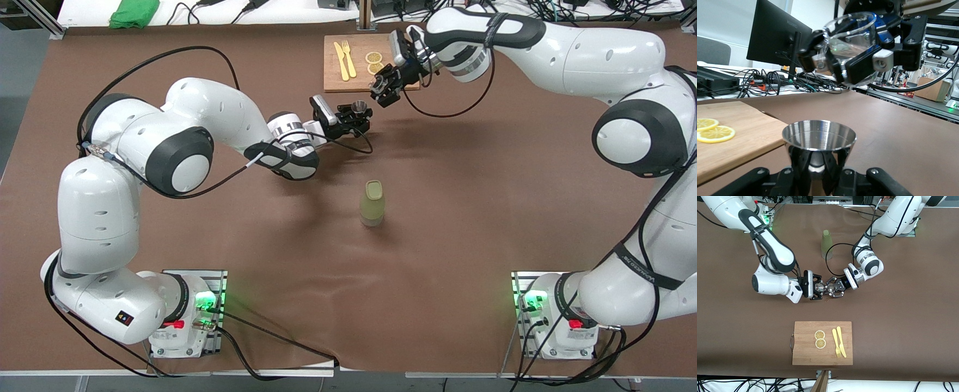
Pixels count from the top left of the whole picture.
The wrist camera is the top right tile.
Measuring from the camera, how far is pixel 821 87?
1178mm

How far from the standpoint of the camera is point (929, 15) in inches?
9.12

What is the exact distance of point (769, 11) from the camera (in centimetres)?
84.0

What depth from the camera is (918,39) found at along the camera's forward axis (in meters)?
0.154

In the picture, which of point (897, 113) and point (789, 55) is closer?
point (897, 113)

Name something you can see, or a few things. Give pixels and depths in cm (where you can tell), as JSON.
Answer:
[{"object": "beaker", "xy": [850, 34]}, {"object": "small steel cup", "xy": [818, 137], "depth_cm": 11.8}]

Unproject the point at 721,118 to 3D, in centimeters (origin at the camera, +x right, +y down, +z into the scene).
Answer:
(-24.1, 4.1, 35.0)

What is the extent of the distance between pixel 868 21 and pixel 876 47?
35 mm

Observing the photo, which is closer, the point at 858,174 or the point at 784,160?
the point at 858,174

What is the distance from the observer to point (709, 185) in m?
0.206

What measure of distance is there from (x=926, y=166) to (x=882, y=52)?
367 mm

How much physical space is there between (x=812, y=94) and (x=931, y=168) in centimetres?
63.6

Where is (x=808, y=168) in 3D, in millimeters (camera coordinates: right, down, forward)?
(-11, 37, 84)

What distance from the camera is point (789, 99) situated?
2.192 feet

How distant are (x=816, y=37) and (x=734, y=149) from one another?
22.4 cm

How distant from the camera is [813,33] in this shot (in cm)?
21.6

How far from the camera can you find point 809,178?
8.5cm

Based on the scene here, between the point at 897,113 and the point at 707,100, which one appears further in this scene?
the point at 897,113
